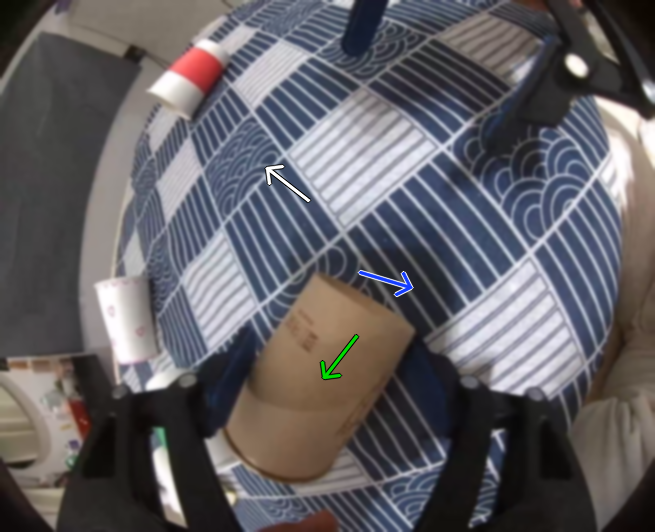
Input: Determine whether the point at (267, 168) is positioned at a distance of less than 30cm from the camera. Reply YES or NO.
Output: YES
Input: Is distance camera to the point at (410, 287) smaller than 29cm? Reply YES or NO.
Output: YES
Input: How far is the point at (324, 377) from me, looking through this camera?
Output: 8.3cm
